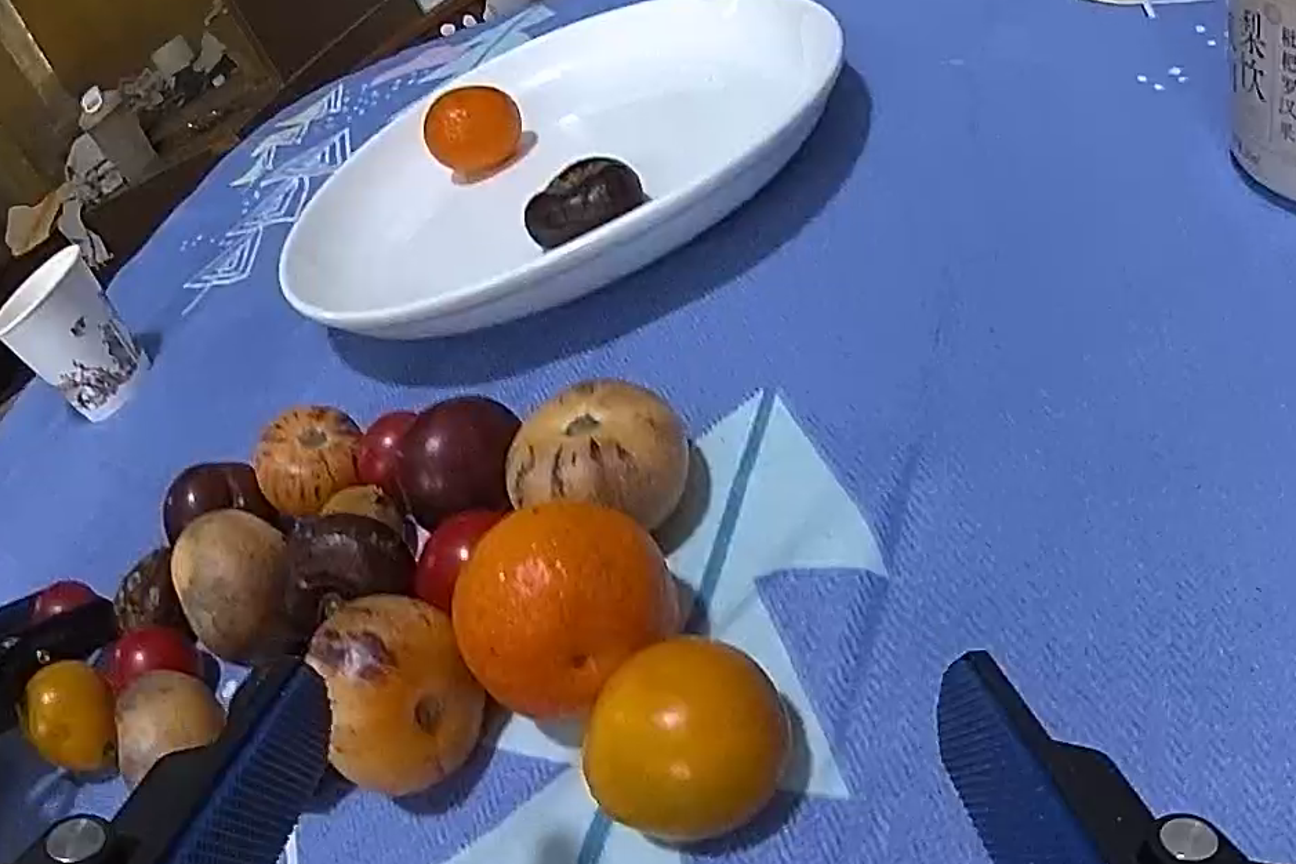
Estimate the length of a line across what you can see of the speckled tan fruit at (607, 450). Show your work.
Real span ≈ 4.3 cm
Edges: (516, 436), (689, 463)
Apparent span = √((689 − 516)² + (463 − 436)²) = 175 px
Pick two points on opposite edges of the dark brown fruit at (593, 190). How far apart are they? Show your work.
Real span ≈ 4.3 cm
Edges: (524, 224), (633, 171)
Apparent span = √((633 − 524)² + (224 − 171)²) = 121 px
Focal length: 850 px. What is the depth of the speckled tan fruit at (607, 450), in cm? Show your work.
Distance from the camera = focal length × real span / apparent span = 850 × 4.3 / 175 = 20.9 cm
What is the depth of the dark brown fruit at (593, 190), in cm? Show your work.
Distance from the camera = focal length × real span / apparent span = 850 × 4.3 / 121 = 30.2 cm
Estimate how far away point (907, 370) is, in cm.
21.8
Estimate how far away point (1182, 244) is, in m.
0.208
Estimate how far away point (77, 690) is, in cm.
22.0
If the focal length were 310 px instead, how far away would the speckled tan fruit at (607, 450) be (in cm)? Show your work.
Distance from the camera = focal length × real span / apparent span = 310 × 4.3 / 175 = 7.6 cm
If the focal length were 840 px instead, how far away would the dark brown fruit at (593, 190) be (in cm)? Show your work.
Distance from the camera = focal length × real span / apparent span = 840 × 4.3 / 121 = 29.9 cm
